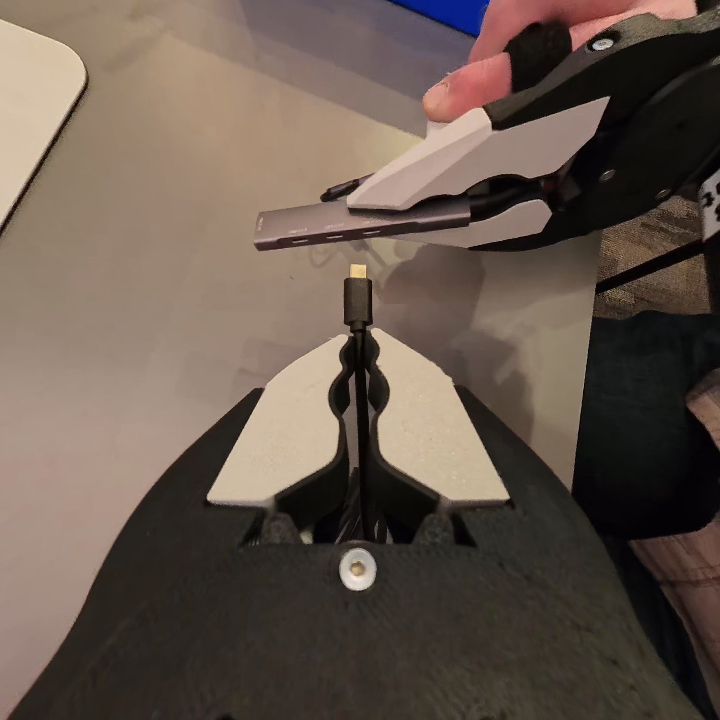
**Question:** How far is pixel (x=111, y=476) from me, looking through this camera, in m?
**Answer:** About 0.198 meters

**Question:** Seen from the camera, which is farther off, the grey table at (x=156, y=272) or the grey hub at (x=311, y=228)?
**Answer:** The grey table

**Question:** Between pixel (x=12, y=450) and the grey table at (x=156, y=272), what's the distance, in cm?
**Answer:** About 14.4 centimeters

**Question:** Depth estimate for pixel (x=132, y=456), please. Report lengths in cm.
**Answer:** About 20.1 centimeters

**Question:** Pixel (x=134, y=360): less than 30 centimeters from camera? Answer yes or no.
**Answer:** Yes

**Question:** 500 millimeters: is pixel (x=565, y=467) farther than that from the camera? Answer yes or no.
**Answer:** No

